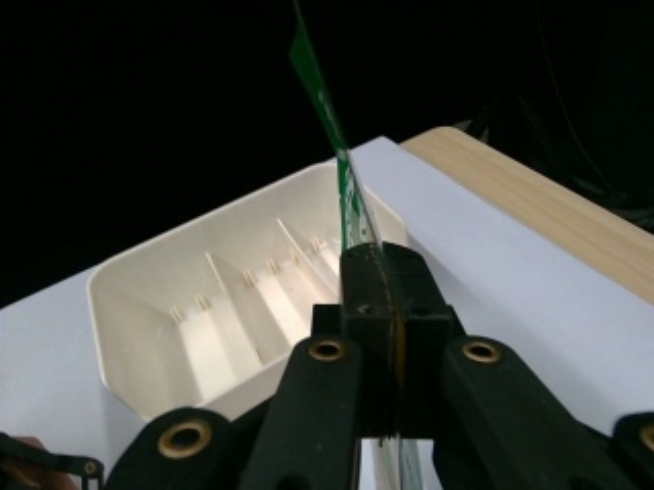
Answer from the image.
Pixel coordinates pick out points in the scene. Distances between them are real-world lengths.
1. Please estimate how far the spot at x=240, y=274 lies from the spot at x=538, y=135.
1222 mm
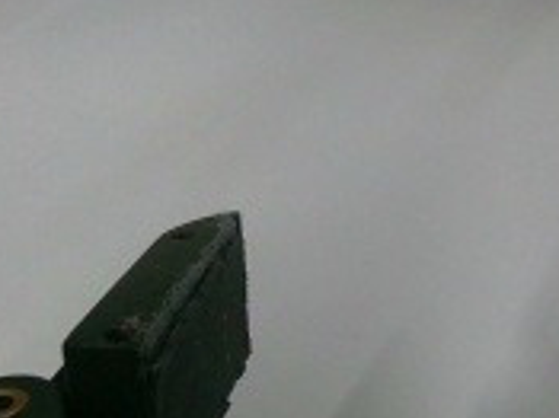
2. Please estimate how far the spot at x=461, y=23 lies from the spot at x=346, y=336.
111 mm
